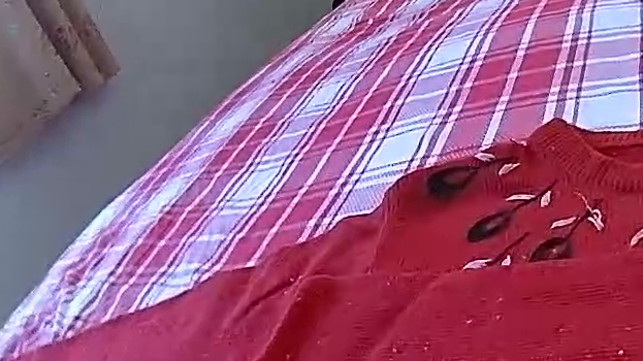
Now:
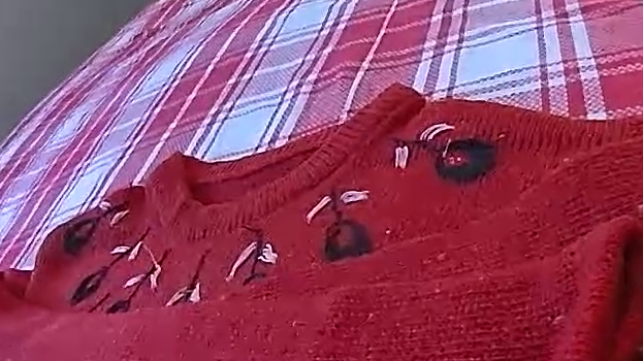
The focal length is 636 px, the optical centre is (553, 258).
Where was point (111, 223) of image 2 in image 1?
[498, 174]
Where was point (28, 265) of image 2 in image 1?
[357, 210]
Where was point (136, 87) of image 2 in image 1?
[414, 65]
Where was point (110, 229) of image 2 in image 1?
[498, 179]
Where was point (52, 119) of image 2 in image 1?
[288, 89]
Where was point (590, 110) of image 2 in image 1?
out of view
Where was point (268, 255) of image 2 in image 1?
out of view
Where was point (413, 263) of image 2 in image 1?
out of view
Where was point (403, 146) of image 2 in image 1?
out of view
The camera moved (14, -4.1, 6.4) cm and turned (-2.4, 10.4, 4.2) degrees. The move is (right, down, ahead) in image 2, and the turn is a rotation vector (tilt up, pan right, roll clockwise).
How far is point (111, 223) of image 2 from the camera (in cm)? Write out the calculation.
Same point in image 1: (498, 174)
Lens distortion: too large to triangulate
Depth ≈ 28.7 cm
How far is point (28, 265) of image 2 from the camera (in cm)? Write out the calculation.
Same point in image 1: (357, 210)
Lens distortion: too large to triangulate
Depth ≈ 31.9 cm
